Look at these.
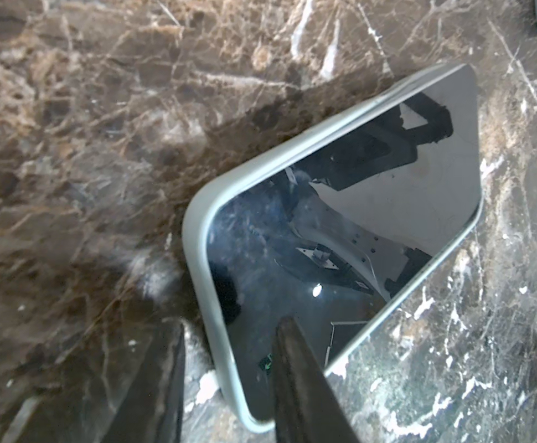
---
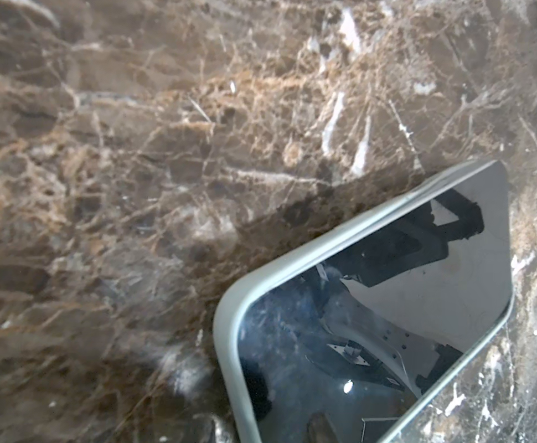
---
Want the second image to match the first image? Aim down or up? down
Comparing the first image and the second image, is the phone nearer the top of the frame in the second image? no
